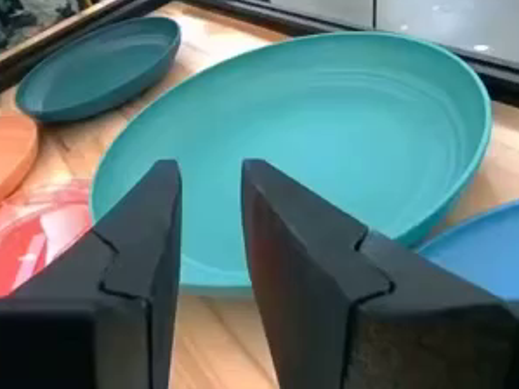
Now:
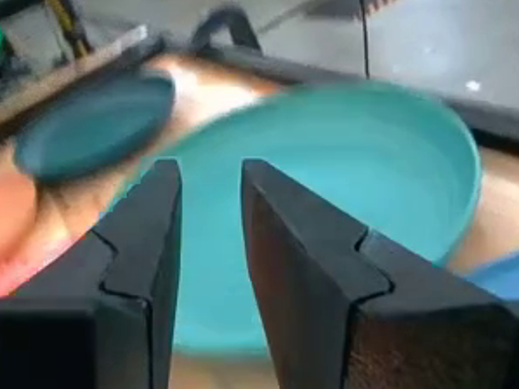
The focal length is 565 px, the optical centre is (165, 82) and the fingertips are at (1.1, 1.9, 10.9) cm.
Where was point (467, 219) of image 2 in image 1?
[473, 168]
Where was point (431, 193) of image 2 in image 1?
[439, 141]
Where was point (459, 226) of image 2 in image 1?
[464, 174]
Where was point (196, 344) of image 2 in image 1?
[194, 281]
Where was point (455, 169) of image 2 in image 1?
[463, 118]
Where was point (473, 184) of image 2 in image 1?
[481, 135]
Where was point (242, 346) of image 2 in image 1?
[236, 283]
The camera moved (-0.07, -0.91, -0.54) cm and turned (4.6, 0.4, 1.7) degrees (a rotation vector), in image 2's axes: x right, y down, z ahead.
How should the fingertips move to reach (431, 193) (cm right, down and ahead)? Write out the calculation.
Same point in image 1: (439, 141)
Lens distortion: small
Corrected for the turn = (439, 141) rotated by (-4.6, -0.4, -1.7) degrees = (439, 179)
Disparity in y = 179 - 193 = -14 px
Pixels from centre = 179 - 82 = 97 px
Depth = (focal length * move down - pixels from centre * move ahead) / disparity = (565 * (-0.91) - 97 * (-0.54)) / (-14) = (-514.15 - (-52.38)) / (-14) = -461.77 / (-14) = 33.0 cm
Right of the camera = (x - centre x) * depth / focal length = (431 - 165) * 33.0 / 565 = 15.5 cm
Down from the camera = (y - centre y) * depth / focal length = (193 - 82) * 33.0 / 565 = 6.5 cm
From the fingertips = (right, down, depth) - fingertips = (15.5, 6.5, 33.0) - (1.1, 1.9, 10.9) = (14.4, 4.6, 22.1) cm
Between the fingers? no
